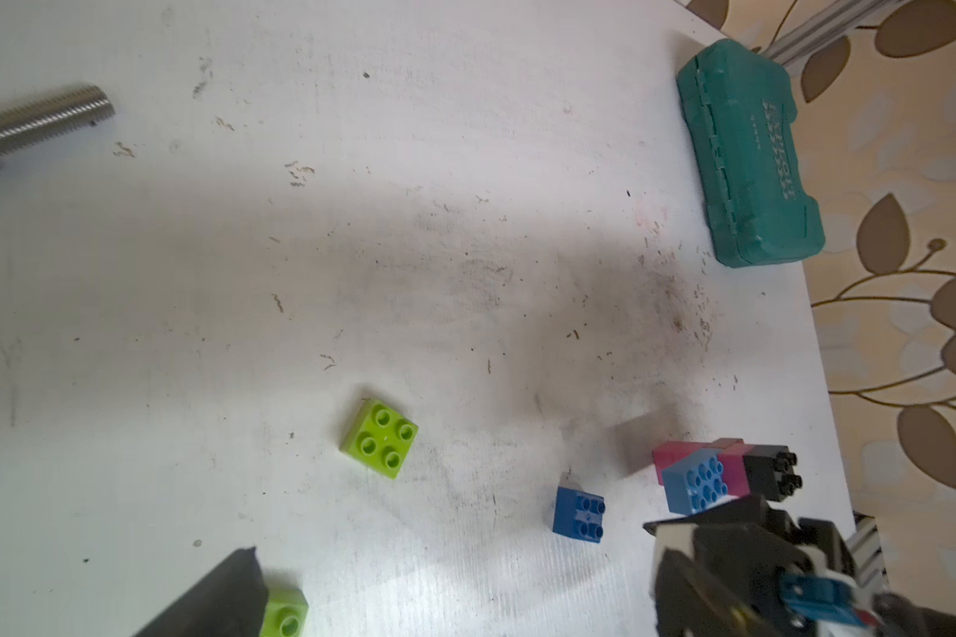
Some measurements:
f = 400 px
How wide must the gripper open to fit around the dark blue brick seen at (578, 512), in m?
around 0.037 meters
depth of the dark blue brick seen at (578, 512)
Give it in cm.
around 28.9 centimeters
